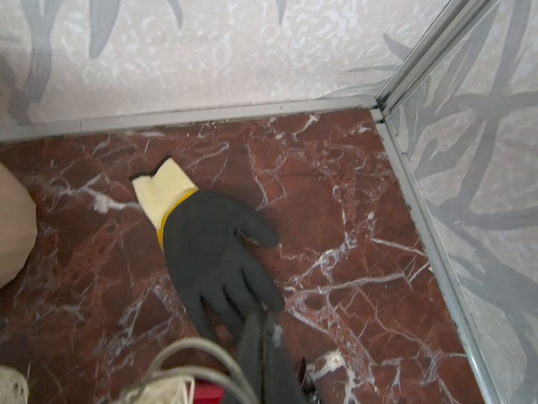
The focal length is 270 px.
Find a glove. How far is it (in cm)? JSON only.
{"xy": [201, 223], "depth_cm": 32.9}
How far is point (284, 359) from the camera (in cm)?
7.3
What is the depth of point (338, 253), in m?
0.369
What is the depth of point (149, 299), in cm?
31.7
